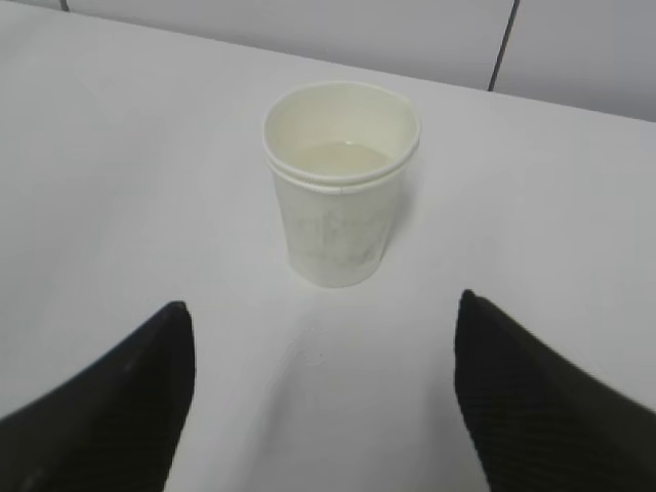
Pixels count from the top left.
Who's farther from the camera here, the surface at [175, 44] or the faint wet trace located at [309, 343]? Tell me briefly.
The more distant is the surface at [175, 44].
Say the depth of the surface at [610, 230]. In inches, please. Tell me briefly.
Roughly 12.0 inches.
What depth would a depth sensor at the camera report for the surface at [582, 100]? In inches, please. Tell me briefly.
Maybe 16.2 inches.
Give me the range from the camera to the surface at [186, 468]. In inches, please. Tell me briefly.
I'd estimate 8.3 inches.
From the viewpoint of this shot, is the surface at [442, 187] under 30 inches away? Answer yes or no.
Yes
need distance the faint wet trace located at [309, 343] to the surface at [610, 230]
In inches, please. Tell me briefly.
I'd say 7.7 inches.
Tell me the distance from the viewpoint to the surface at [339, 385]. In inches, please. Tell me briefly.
Maybe 9.3 inches.
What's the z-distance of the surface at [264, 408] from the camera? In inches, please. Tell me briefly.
Its depth is about 9.0 inches.
